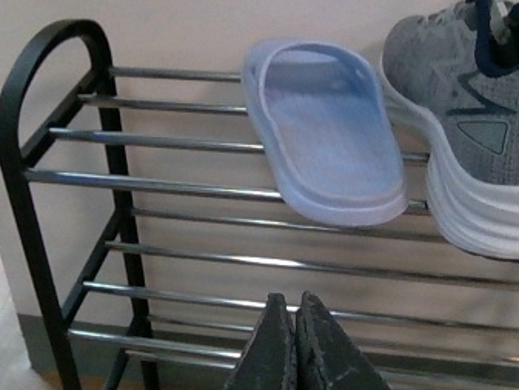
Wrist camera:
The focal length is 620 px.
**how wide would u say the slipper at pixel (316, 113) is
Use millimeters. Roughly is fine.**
88 mm.

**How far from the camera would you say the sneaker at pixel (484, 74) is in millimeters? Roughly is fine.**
317 mm.

